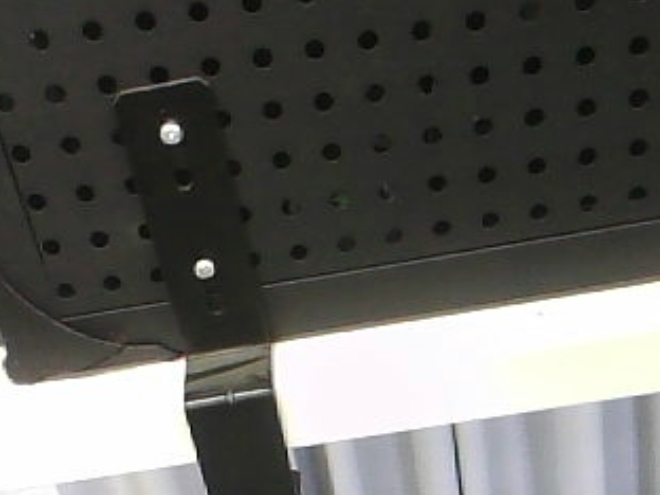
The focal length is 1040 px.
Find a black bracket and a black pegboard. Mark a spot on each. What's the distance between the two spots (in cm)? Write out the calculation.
Black bracket: pixel (168, 121), depth ≈ 32.0 cm
Black pegboard: pixel (432, 89), depth ≈ 31.9 cm
Difference in the image plane ≈ 8.2 cm
Depth difference = 32.0 - 31.9 = 0.1 cm
Straight-line distance = sqrt(difference in the image plane^2 + depth difference^2) = sqrt(8.2^2 + 0.1^2) = 8.2 cm
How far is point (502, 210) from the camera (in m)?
0.341
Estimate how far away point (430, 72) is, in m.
0.316
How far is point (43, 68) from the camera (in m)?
0.314
